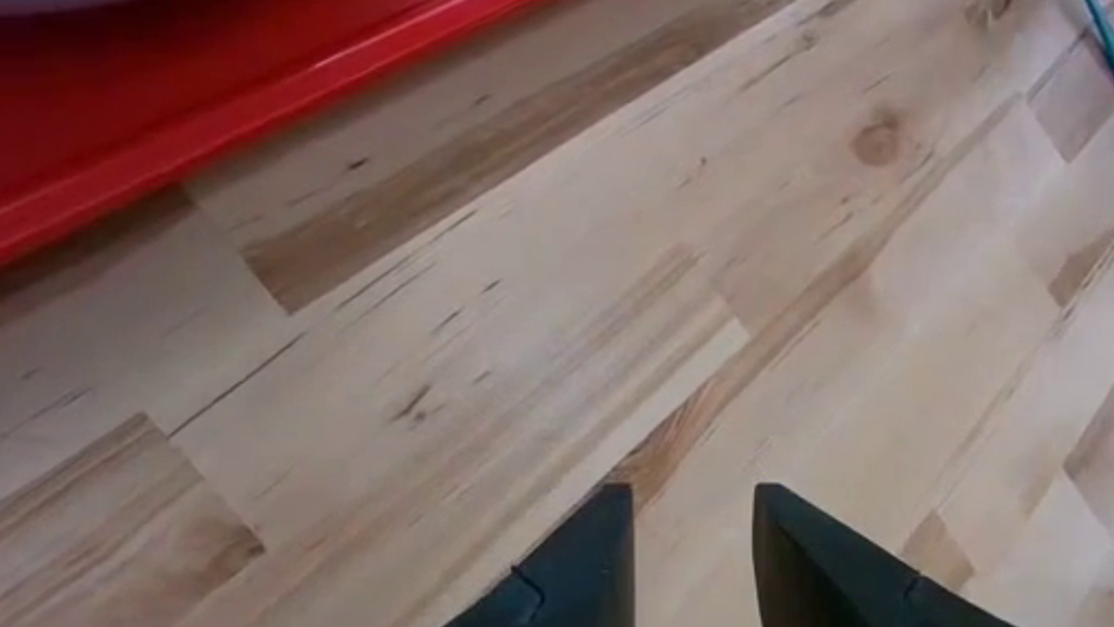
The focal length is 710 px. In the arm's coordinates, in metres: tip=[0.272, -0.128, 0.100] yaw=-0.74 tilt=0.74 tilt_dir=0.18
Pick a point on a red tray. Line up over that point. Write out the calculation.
Red tray: pixel (88, 99)
Going straight down, the gripper lands at: (499, 537)
Error right in the picture ≈ -0.107 m
Error up in the picture ≈ 0.105 m
Picture right, in the arm's axes = (cos(yaw), sin(yaw)) = (cos(-0.74), sin(-0.74)) = (0.738, -0.674)
Picture up, in the arm's axes = (-sin(yaw), cos(yaw)) = (0.674, 0.738)
Move = error right · picture right + error up · picture up = -0.107 · (0.738, -0.674) + 0.105 · (0.674, 0.738) = (-0.008, 0.150) m
Goal = tip + move = (0.272, -0.128) + (-0.008, 0.150) = (0.264, 0.022) m
Length of the move = √((-0.008)² + 0.150²) = 0.150 m
Lined up to begin with (within 0.02 m)? 0.150 ≥ 0.02, so no
